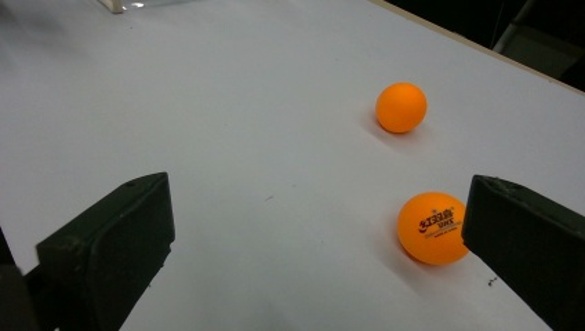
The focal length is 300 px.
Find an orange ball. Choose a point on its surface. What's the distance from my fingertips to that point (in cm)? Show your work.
Where the fingertips would meet: pixel (315, 182), depth ≈ 11.2 cm
Orange ball: pixel (400, 105), depth ≈ 23.1 cm
Forward = object depth - fingertip depth = 23.1 - 11.2 = 11.9 cm
Right of the fingertips ≈ 7.5 cm
Down from the fingertips ≈ -5.2 cm
Distance = sqrt(forward^2 + right^2 + down^2) = sqrt(11.9^2 + 7.5^2 + (-5.2)^2) = 15.0 cm
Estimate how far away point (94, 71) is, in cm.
25.0
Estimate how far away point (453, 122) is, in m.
0.278
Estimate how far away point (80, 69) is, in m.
0.248
